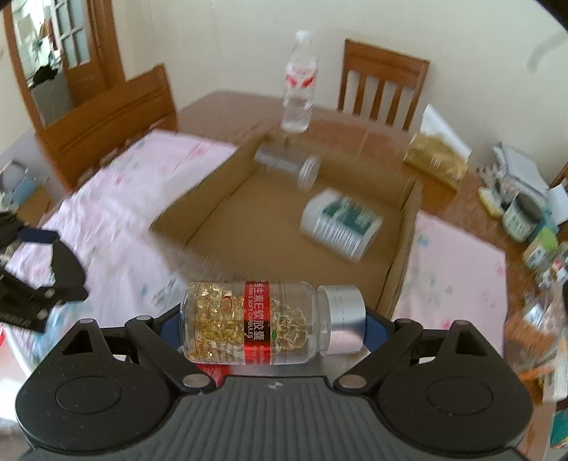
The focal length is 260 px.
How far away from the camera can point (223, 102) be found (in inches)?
24.75

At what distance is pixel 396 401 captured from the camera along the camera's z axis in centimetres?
4.6

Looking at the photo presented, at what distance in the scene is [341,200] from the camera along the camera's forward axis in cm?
31.1

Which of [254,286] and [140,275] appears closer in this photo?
[254,286]

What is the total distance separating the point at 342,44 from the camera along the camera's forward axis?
35.90 inches

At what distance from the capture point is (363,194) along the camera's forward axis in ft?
1.26

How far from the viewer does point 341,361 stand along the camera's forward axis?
0.801 feet

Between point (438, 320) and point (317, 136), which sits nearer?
point (438, 320)

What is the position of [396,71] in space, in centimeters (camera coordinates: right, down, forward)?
(51.5, -74.0, 86.6)

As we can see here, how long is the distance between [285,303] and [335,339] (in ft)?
0.09

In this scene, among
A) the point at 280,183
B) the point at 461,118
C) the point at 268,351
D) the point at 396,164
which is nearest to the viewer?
the point at 268,351

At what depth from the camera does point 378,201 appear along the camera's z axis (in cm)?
37.8

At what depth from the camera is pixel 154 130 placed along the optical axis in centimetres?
53.2

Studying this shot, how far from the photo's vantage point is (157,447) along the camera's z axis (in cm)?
3.3

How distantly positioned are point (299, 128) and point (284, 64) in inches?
34.33

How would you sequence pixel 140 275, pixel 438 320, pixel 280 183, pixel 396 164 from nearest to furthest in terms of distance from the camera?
pixel 438 320 < pixel 140 275 < pixel 280 183 < pixel 396 164

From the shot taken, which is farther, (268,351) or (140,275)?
(140,275)

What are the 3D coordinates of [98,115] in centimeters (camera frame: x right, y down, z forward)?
(-42.2, -30.5, 46.4)

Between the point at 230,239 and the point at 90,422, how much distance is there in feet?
0.96

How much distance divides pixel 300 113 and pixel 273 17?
917 millimetres

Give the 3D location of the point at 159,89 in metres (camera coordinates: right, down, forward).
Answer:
(-0.306, -0.406, 0.557)

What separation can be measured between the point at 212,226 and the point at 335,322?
0.26 meters

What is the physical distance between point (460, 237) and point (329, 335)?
0.37 meters
